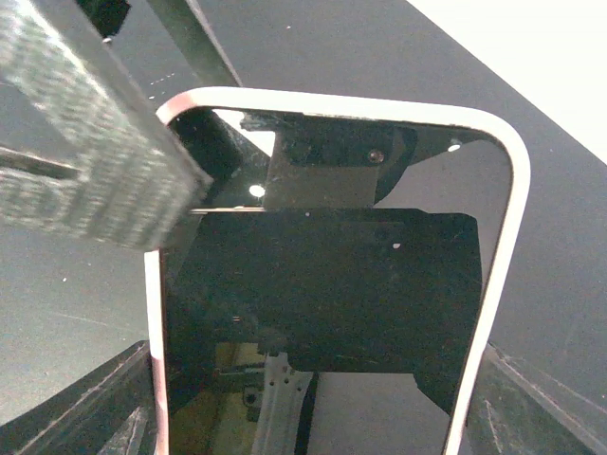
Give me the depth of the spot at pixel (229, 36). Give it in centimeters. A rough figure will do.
46
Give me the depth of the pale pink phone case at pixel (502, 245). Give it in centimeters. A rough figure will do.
7
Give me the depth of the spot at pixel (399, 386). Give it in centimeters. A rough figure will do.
10
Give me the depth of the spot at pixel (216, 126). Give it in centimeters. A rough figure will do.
8
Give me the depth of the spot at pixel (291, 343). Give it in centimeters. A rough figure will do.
9
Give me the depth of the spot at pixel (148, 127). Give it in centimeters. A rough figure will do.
5
